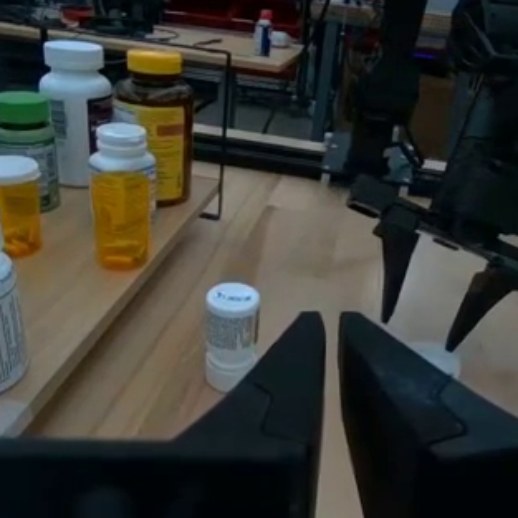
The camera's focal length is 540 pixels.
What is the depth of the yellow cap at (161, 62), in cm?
45.8
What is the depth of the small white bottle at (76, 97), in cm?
49.9
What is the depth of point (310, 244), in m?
0.576
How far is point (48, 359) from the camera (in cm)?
30.7
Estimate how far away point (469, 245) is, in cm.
40.0
